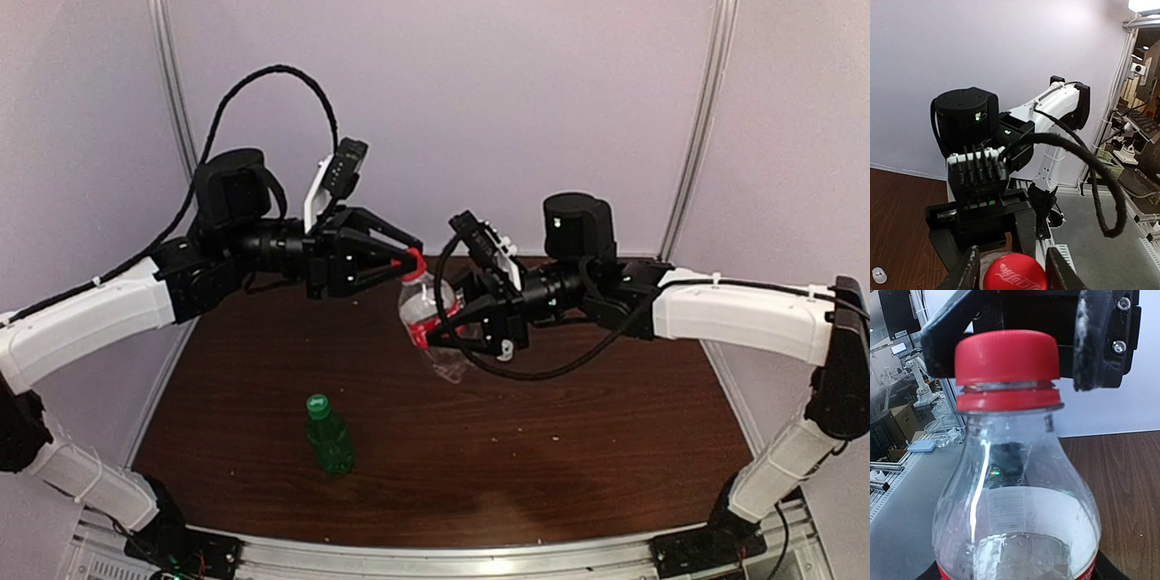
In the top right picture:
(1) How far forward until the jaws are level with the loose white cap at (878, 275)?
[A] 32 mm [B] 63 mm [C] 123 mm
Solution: C
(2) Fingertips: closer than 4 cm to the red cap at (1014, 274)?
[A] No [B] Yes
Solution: B
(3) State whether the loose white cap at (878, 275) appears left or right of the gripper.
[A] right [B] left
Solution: B
